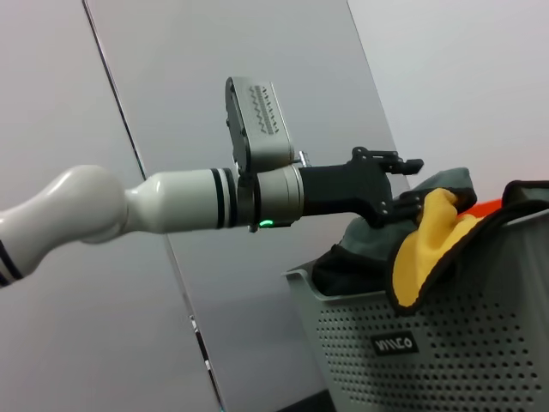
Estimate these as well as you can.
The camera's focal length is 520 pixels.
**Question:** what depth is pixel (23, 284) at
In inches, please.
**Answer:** 25.5 inches

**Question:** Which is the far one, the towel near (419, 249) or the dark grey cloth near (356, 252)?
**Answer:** the dark grey cloth

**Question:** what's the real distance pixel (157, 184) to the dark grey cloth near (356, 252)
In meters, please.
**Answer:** 0.238 meters

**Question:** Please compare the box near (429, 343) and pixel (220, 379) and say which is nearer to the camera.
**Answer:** the box near (429, 343)

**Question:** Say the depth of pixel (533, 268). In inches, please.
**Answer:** 16.0 inches

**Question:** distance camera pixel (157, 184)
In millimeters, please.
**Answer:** 411 millimeters

